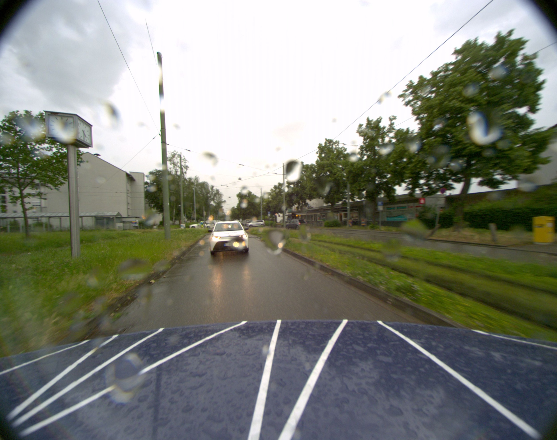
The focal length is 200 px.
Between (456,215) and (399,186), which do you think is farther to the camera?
(399,186)

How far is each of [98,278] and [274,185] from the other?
1901 inches

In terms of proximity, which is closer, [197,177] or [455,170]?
[455,170]

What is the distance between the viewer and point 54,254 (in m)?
7.30

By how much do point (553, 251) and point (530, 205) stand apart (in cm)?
886

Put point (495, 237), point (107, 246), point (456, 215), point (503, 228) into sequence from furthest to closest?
point (503, 228)
point (456, 215)
point (495, 237)
point (107, 246)

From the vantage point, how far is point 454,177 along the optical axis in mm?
15831

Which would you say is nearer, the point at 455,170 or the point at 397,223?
the point at 455,170

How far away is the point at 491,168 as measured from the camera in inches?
440

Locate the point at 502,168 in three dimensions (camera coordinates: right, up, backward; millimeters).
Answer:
(12586, 3047, -11053)

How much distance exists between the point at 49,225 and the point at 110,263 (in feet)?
124

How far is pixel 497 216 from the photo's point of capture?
1497 cm

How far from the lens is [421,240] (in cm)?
1284

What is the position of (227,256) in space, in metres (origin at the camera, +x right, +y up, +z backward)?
(-2.35, -1.54, -8.84)

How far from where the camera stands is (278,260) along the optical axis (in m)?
7.75

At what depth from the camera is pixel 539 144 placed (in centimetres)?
1110

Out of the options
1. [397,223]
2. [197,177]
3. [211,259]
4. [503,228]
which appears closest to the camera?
[211,259]

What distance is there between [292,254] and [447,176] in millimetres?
16299

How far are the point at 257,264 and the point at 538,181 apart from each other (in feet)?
79.8

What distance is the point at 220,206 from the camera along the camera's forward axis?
76143 millimetres

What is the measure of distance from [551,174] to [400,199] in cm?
1056

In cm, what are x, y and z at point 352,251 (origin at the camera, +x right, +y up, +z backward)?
(325, -132, -868)

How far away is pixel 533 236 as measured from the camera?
936 cm
